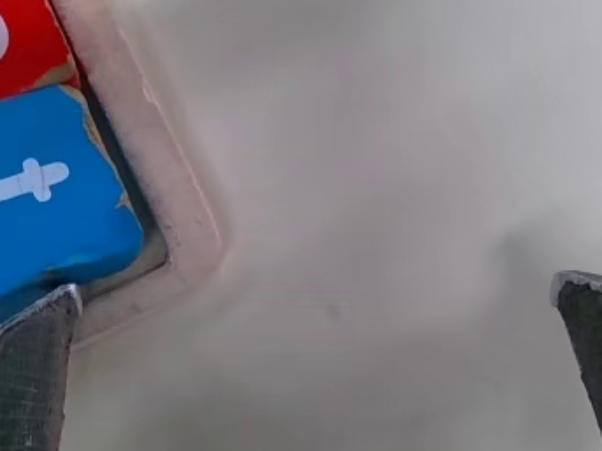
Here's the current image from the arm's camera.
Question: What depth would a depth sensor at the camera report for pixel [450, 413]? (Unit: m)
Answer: 0.115 metres.

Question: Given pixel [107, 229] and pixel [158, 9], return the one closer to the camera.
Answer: Pixel [107, 229].

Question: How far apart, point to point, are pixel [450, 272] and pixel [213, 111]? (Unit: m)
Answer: 0.050 metres.

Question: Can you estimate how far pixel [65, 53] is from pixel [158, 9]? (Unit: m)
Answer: 0.022 metres.

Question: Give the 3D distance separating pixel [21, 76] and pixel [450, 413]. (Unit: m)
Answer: 0.089 metres.

